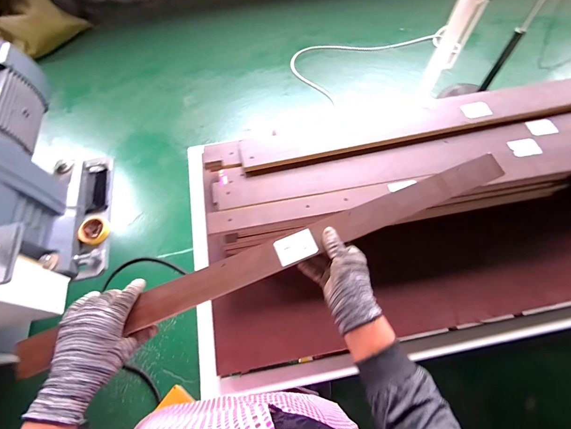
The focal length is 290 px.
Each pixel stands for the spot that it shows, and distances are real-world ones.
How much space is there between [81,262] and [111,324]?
73.1cm

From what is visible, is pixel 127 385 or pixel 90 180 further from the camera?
pixel 127 385

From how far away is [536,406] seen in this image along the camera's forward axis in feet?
4.46

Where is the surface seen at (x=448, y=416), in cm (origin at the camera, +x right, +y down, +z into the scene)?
(19.4, 24.0, 35.7)

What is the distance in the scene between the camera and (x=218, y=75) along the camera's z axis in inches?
92.77

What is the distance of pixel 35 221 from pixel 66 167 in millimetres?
271

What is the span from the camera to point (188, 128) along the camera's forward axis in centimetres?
199.1

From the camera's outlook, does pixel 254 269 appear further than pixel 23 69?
No

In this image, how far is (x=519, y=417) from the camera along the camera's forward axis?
142.3 centimetres

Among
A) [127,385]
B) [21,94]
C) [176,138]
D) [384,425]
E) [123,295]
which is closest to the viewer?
[384,425]

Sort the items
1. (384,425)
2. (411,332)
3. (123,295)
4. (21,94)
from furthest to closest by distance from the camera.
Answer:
(21,94)
(411,332)
(123,295)
(384,425)

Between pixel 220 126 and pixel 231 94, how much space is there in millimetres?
332

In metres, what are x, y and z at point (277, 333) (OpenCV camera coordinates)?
(-0.018, 0.269, 0.666)

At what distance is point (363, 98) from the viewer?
218.5cm

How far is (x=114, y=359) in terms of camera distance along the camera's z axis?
1.259 feet

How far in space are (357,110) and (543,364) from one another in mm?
1759

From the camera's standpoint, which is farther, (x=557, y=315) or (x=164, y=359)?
(x=164, y=359)

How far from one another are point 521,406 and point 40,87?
2442 millimetres

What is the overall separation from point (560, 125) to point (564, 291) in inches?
17.05

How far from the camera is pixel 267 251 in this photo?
0.47m

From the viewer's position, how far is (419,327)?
701 mm

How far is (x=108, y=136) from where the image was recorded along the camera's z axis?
1.98 meters

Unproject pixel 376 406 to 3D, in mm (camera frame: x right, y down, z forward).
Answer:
(116, 244, 380)
